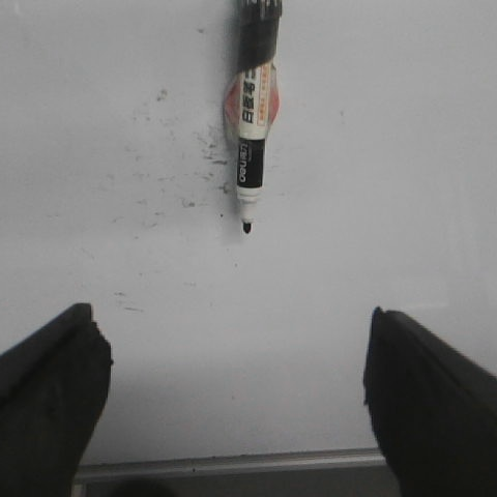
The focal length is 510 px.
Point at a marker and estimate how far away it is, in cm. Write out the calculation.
Pixel: (257, 118)
Endpoints: (238, 115), (271, 117)
Apparent size = √((271 − 238)² + (117 − 115)²) = 33 px
Physical size ≈ 1.7 cm
Depth = focal length × physical size / apparent size = 510 × 1.7 / 33 = 26.3 cm
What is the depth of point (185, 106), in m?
0.29
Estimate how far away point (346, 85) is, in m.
0.28
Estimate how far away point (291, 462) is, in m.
0.40
